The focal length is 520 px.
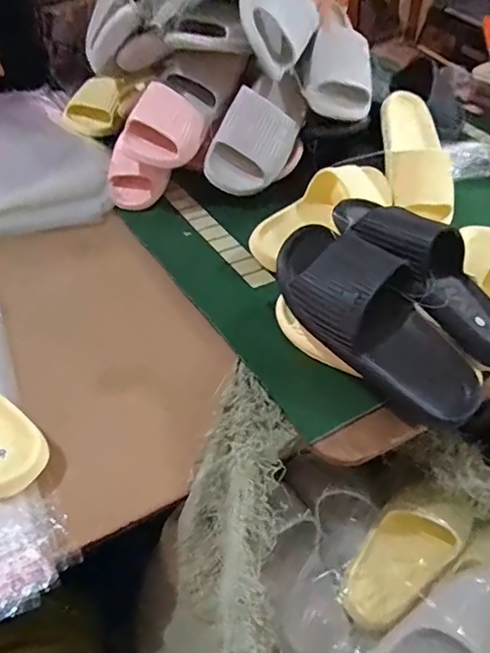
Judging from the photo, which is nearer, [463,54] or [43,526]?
[43,526]

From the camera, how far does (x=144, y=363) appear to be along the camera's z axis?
25.93 inches

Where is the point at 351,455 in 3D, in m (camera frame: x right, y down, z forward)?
(0.113, 0.137, 0.535)

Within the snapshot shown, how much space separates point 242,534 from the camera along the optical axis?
45.4cm

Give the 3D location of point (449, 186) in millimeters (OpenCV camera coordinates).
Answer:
(322, -217, 836)

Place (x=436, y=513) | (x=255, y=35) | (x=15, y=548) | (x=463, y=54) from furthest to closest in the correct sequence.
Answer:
(x=463, y=54) → (x=255, y=35) → (x=436, y=513) → (x=15, y=548)

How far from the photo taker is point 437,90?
1.058 meters

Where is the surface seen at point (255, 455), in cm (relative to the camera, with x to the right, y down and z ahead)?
(1.1, 13.2, 51.5)

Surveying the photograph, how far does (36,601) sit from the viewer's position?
0.425 metres

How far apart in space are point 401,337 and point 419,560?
0.886 ft

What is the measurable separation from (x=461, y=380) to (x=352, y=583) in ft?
0.858

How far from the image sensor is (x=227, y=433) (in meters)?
0.524

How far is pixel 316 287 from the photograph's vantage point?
0.574 meters

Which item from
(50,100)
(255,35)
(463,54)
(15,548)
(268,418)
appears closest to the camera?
(15,548)

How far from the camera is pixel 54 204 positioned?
2.713 ft

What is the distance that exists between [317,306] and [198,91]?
483 mm

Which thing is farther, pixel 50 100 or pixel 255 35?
pixel 50 100

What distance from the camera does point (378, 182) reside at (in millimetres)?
868

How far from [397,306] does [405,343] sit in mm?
42

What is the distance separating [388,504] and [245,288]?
1.140 ft

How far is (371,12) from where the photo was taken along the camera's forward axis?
2.175 metres

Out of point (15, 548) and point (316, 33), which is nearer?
point (15, 548)

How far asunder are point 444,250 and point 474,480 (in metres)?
0.275
